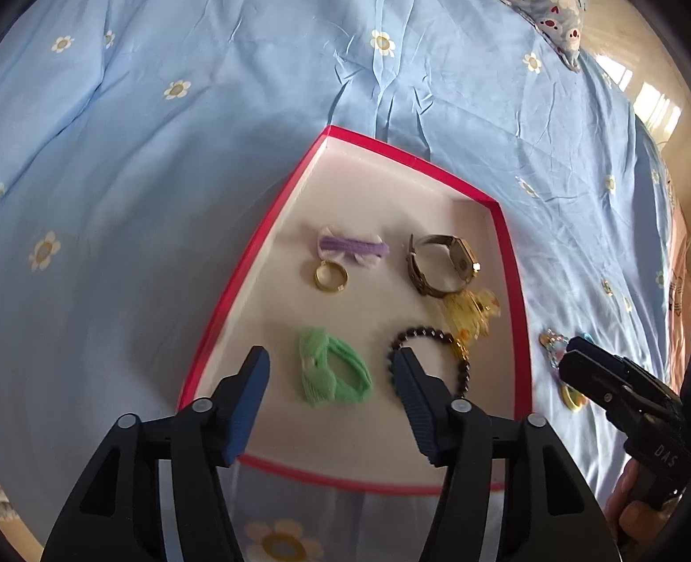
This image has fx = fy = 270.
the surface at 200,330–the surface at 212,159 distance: 18.6cm
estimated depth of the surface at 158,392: 11.7cm
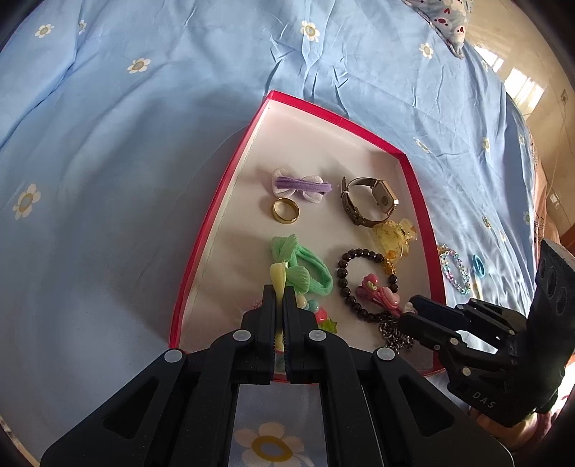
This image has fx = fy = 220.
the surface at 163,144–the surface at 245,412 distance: 23.5cm
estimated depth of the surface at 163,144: 18.9cm
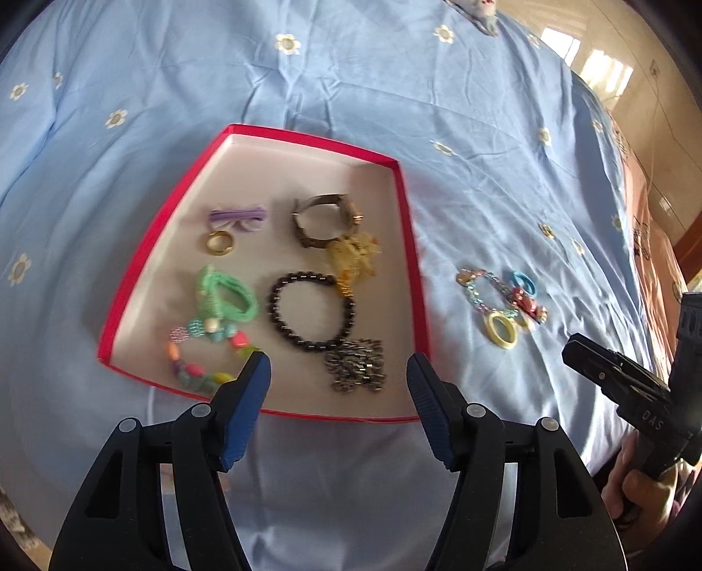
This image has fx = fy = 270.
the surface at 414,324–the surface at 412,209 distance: 15.6cm
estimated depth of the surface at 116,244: 18.1cm
